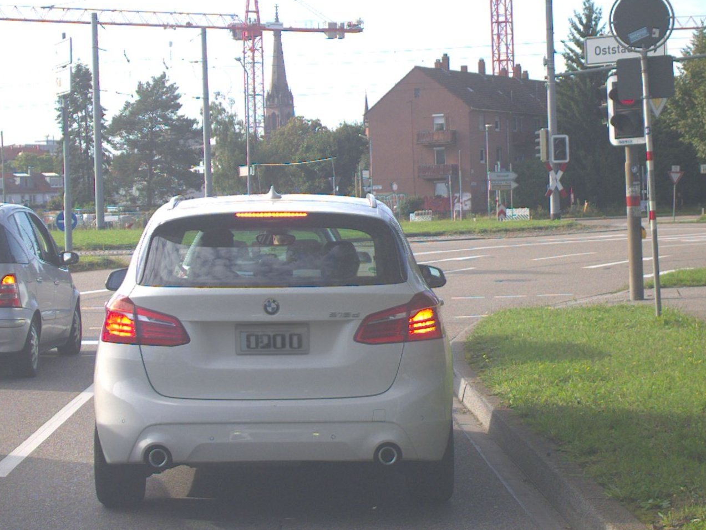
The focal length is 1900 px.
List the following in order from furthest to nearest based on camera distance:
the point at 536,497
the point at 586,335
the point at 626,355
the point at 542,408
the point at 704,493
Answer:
1. the point at 586,335
2. the point at 626,355
3. the point at 542,408
4. the point at 536,497
5. the point at 704,493

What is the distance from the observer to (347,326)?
8873mm

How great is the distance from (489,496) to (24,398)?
606 cm

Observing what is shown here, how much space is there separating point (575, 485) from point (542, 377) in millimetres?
4894

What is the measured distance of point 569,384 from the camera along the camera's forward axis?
13.9 m

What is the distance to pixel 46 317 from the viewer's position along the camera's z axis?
16.8 m

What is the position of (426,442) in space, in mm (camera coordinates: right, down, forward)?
(342, 815, 8855)

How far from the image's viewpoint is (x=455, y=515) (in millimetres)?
9289

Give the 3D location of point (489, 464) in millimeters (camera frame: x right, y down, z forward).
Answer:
(805, 1166, 11231)

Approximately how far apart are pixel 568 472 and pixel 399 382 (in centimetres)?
149

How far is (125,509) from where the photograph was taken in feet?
29.7

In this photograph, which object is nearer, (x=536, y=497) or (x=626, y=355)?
(x=536, y=497)

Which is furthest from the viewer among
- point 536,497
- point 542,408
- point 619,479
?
point 542,408

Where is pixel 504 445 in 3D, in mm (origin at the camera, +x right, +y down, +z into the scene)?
(975, 1154, 12313)

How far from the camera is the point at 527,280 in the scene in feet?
112

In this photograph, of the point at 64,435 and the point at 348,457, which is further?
the point at 64,435

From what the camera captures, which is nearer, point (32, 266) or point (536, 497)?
point (536, 497)

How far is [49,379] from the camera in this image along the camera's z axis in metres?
16.6

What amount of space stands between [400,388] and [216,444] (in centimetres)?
90

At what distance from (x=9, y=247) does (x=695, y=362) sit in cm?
589

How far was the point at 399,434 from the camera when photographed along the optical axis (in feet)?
29.0

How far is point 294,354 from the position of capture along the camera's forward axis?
894cm

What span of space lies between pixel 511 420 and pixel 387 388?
364 centimetres
